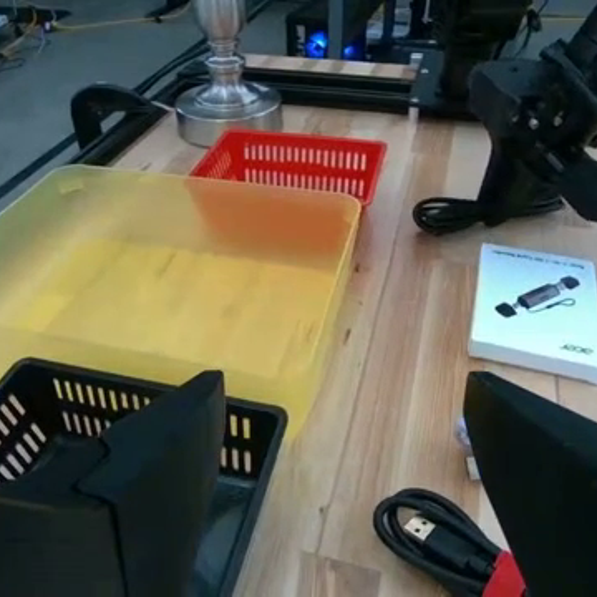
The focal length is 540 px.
(1) My hand camera: how far up or down to the black slotted basket located at column 55, row 403 from my aim? I need it in metres. No need to be exact.
Solution: down by 0.10
(2) Give me the fingertip distance to the yellow bin located at column 151, row 276. I need it in metres. No need to be exact. Number only.
Solution: 0.35
(3) side-to-side offset of the black slotted basket located at column 55, row 403 from fingertips
I need it in metres. No need to be exact.
Solution: left by 0.15
(4) remaining gripper advance to the black slotted basket located at column 55, row 403? I need it in metres. No need to be exact. Number only.
Solution: 0.17
